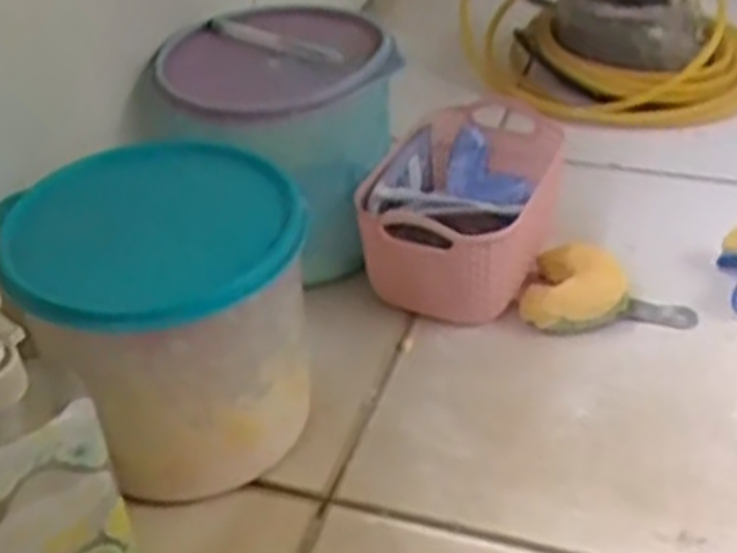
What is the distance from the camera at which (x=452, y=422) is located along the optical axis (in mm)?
642

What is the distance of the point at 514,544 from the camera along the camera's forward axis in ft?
1.864

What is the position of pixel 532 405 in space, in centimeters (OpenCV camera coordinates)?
(10.4, 8.1, 65.3)

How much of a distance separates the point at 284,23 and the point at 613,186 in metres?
0.295

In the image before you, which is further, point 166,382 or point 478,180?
point 478,180

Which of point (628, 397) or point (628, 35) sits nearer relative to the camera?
point (628, 397)

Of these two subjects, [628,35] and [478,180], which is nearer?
[478,180]

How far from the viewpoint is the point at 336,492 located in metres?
0.602

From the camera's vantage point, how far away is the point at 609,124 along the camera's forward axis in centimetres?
90.2

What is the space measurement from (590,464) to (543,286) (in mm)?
149

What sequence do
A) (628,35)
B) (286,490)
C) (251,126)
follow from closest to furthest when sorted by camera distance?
(286,490) → (251,126) → (628,35)

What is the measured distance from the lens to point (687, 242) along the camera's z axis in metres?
0.779

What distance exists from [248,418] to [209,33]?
32.6 cm

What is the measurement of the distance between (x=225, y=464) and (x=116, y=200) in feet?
0.535

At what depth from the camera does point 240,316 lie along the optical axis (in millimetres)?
534

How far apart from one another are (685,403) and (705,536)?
3.99 inches

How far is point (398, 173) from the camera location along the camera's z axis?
0.781m

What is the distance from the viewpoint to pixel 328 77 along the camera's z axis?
28.09 inches

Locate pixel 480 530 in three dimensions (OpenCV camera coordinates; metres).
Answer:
(0.062, 0.141, 0.575)

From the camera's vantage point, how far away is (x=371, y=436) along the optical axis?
2.084 ft

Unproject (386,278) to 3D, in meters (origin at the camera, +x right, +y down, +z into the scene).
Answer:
(0.012, 0.001, 0.711)

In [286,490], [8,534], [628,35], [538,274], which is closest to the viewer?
[8,534]

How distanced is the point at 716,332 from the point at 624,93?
0.961 feet
